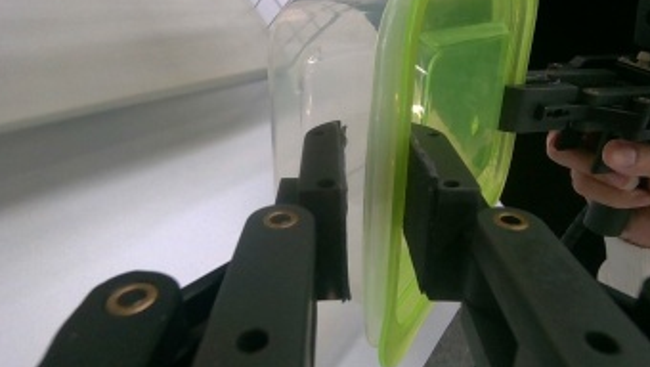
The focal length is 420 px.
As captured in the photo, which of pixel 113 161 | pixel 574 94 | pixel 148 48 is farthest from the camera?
pixel 148 48

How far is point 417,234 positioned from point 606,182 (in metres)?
0.224

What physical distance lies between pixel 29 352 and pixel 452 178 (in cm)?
22.5

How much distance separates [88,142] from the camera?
27.1 cm

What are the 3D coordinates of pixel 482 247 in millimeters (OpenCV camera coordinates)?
(29, 12, 74)

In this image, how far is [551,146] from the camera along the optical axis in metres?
0.260

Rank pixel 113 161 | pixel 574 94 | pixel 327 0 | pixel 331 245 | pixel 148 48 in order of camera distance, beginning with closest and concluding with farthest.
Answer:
1. pixel 331 245
2. pixel 327 0
3. pixel 574 94
4. pixel 113 161
5. pixel 148 48

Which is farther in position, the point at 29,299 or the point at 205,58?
the point at 205,58

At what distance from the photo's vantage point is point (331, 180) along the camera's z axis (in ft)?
0.288

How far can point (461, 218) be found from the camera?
83 mm

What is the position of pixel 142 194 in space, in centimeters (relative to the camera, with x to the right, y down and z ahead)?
(-11.9, 0.7, 27.7)

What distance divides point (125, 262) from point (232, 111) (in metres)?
0.153

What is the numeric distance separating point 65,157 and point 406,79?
0.791ft

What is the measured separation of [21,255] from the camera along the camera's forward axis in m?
0.224

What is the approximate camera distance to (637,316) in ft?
0.202

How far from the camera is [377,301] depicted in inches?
4.48

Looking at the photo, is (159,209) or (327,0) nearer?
(327,0)

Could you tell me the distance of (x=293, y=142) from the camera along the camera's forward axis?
0.152 meters

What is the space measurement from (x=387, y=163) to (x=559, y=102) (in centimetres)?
14.9

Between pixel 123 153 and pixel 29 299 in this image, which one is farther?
pixel 123 153

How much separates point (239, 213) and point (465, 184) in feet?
0.821

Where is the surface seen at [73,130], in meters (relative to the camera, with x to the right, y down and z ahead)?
(-0.159, -0.034, 0.268)

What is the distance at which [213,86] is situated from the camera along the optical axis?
33.8 centimetres
